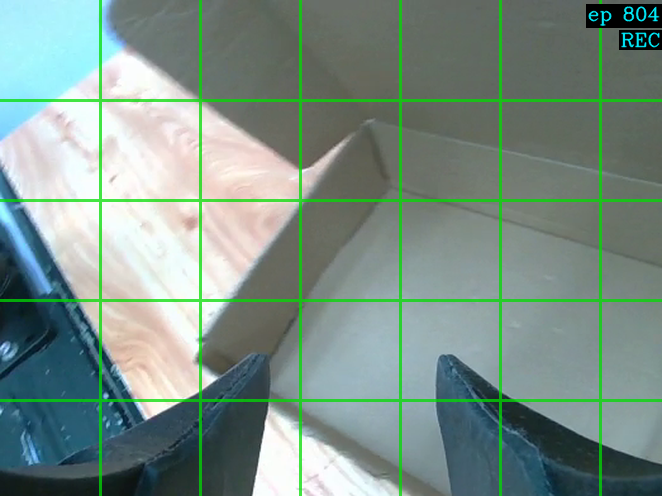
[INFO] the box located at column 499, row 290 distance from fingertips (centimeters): 19
